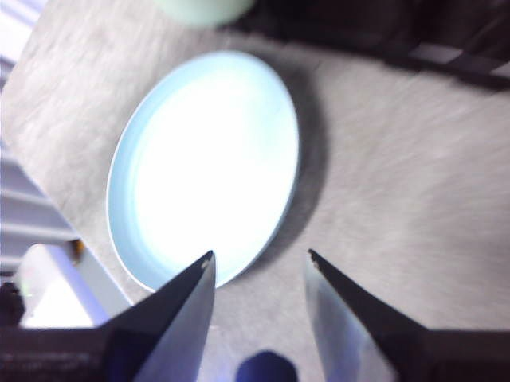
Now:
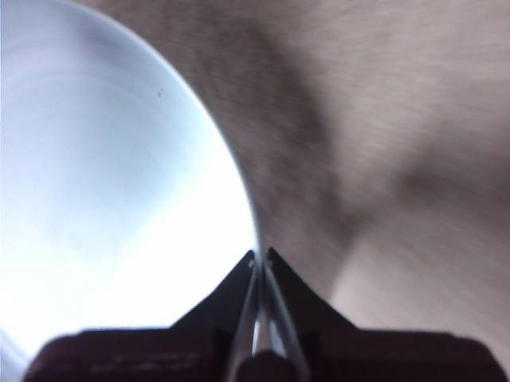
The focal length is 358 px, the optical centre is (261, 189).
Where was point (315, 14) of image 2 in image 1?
[342, 119]
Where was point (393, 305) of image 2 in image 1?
[380, 289]
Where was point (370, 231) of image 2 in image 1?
[367, 241]
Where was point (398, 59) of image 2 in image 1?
[385, 143]
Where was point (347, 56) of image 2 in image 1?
[358, 141]
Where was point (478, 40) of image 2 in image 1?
[426, 135]
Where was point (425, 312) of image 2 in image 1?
[400, 292]
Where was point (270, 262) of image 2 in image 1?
on the gripper
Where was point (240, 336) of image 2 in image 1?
on the gripper
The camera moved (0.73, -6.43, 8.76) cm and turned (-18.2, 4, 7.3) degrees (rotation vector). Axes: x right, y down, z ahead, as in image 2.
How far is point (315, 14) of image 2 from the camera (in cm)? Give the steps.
In image 1: (342, 119)
Lens distortion: small
Corrected for the turn = (342, 119) rotated by (18.2, -4, -7.3) degrees = (306, -19)
Shift in y = -19 - 14 = -33 px
Pixels from centre = -19 - 189 = -208 px
Depth = (focal length * move down - pixels from centre * move ahead) / shift = (358 * (-6.43) - (-208) * 8.76) / (-33) = (-2301.94 - (-1822.08)) / (-33) = -479.86 / (-33) = 14.5 cm
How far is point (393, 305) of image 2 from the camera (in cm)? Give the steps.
In image 1: (380, 289)
Lens distortion: small
Corrected for the turn = (380, 289) rotated by (18.2, -4, -7.3) degrees = (354, 159)
Shift in y = 159 - 305 = -146 px
Pixels from centre = 159 - 189 = -30 px
Depth = (focal length * move down - pixels from centre * move ahead) / shift = (358 * (-6.43) - (-30) * 8.76) / (-146) = (-2301.94 - (-262.8)) / (-146) = -2039.14 / (-146) = 14.0 cm
